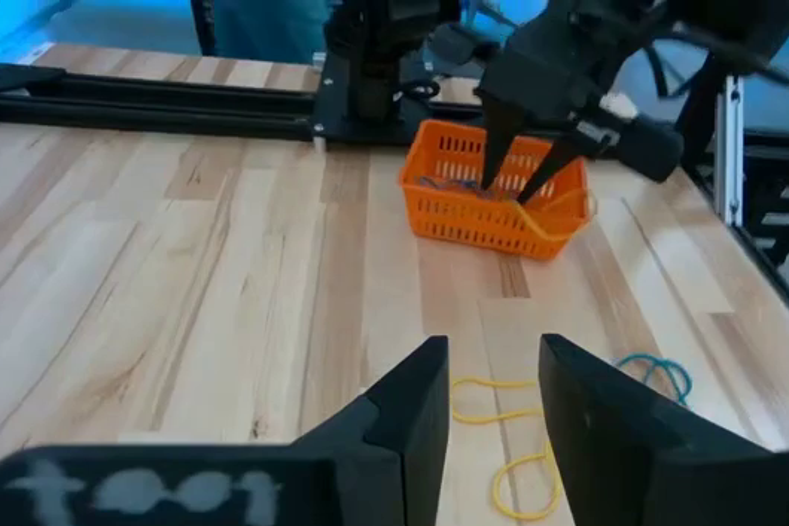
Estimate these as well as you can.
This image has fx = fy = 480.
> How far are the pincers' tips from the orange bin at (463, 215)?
~291 millimetres
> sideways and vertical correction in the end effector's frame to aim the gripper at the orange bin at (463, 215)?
left by 5 millimetres / down by 35 millimetres
